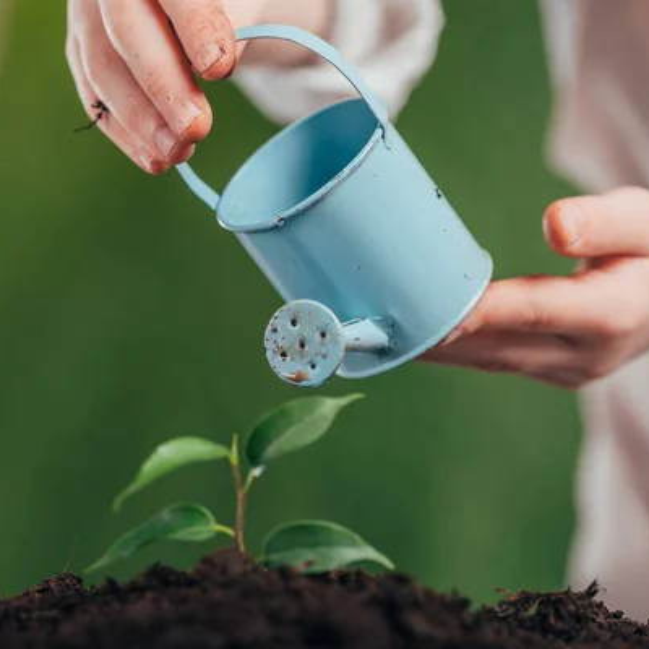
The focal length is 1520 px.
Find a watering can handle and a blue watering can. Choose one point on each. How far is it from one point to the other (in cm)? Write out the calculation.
Watering can handle: at (315, 49), depth ~ 40.4 cm
Blue watering can: at (349, 236), depth ~ 40.4 cm
Offset across the image ~ 5.0 cm
Depth offset = 40.4 - 40.4 = 0.0 cm
Straight-line distance = sqrt(offset across the image**2 + depth offset**2) = sqrt(5.0**2 + 0.0**2) = 5.0 cm
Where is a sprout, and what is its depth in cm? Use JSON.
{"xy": [258, 453], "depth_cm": 44.2}
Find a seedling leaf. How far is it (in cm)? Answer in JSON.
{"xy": [163, 531], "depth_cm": 41.7}
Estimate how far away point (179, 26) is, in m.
0.42
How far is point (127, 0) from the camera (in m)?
0.43
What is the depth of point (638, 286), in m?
0.48
